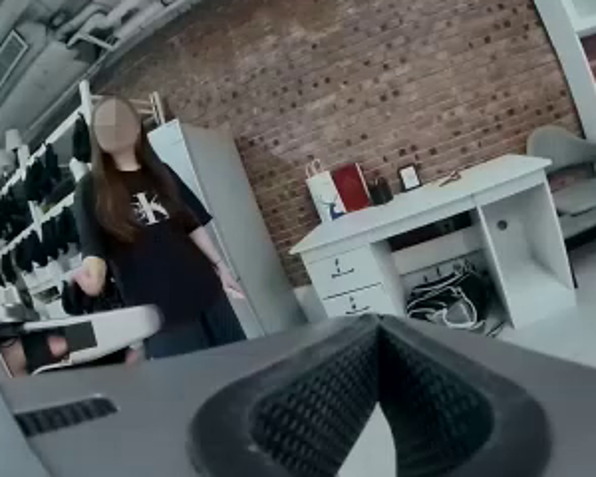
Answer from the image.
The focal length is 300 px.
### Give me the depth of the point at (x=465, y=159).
approximately 1.49 meters

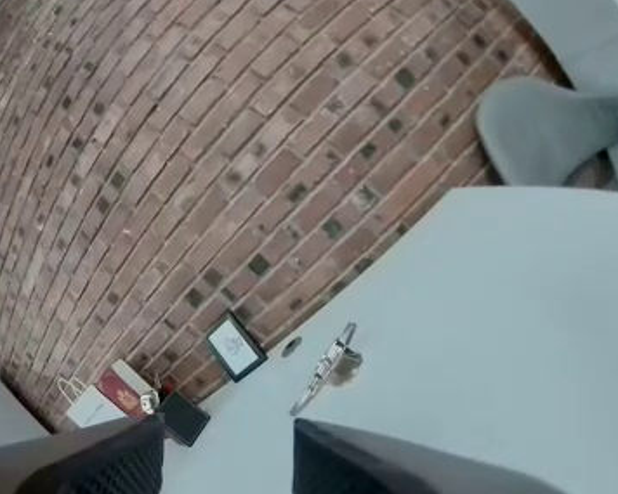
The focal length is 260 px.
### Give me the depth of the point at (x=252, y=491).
approximately 0.24 meters

